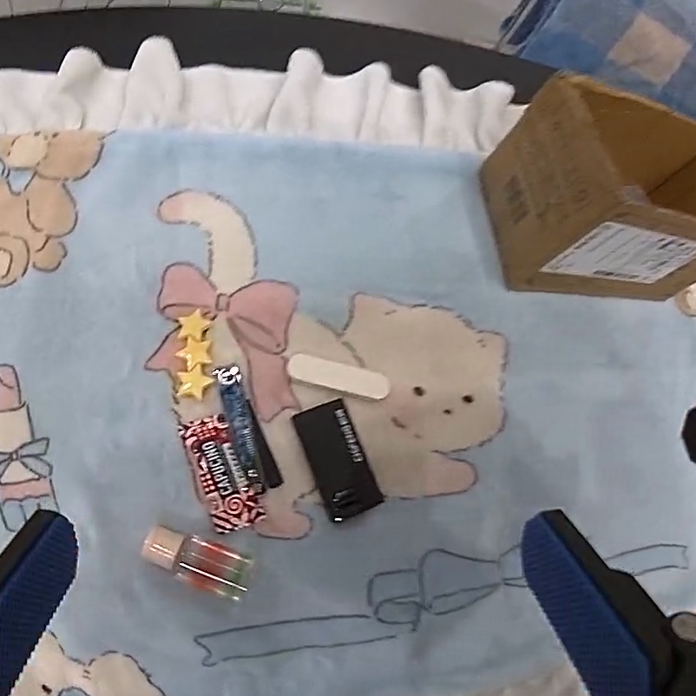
Operator: If the arm on the image's right takes whichever of the two is further right, which does it take, the nail file or the yellow star hair clip?
Robot: the nail file
Operator: After swapping the positions of the nail file and the red candy packet at (224, 484) in an editor, which side of the red candy packet at (224, 484) is the nail file on, left or right?
Robot: left
